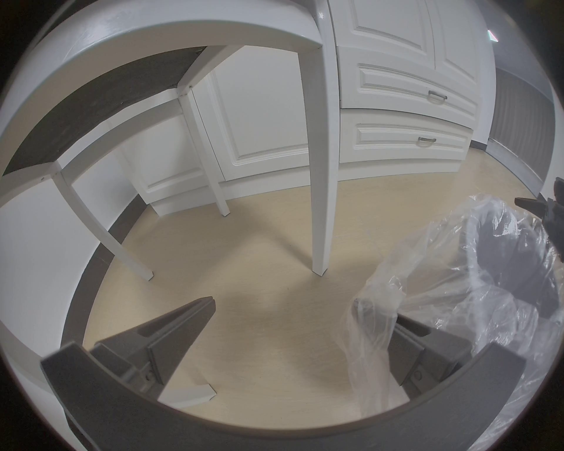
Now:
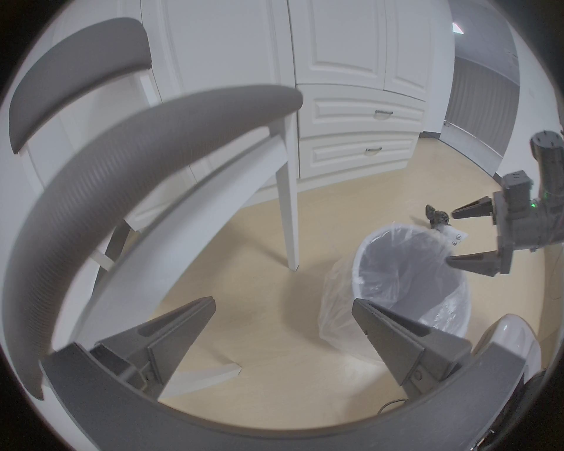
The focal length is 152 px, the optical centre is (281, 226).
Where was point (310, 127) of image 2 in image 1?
[354, 97]
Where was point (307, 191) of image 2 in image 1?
[347, 181]
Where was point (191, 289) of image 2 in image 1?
[185, 276]
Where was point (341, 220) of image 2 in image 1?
[389, 218]
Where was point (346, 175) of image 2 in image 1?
[394, 168]
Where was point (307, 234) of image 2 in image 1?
[343, 230]
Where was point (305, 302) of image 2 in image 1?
[328, 325]
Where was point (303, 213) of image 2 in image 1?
[340, 204]
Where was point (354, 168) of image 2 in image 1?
[404, 160]
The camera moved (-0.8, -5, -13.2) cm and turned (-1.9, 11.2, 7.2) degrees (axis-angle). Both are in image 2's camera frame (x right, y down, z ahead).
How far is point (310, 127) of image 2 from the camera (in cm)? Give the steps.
Match in image 1: (354, 97)
Lens distortion: too large to triangulate
Depth by eye ≈ 47.8 cm
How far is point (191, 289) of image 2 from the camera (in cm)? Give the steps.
Match in image 1: (185, 276)
Lens distortion: too large to triangulate
Depth by eye ≈ 44.2 cm
